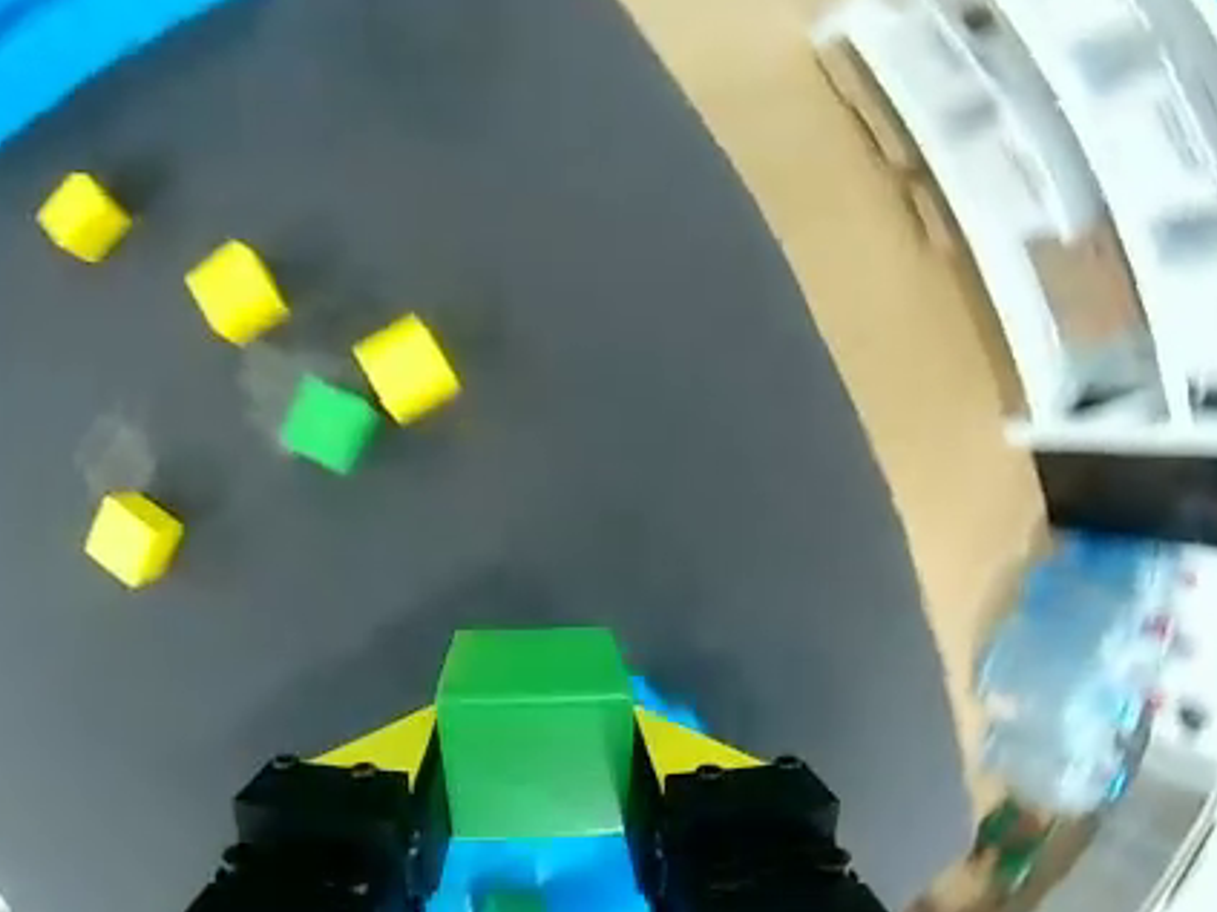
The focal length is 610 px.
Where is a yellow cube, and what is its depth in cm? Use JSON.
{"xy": [409, 372], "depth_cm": 23.5}
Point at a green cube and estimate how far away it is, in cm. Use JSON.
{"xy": [326, 427], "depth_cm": 23.3}
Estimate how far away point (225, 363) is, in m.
0.25
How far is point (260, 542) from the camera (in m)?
0.26
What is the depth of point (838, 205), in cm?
108.2
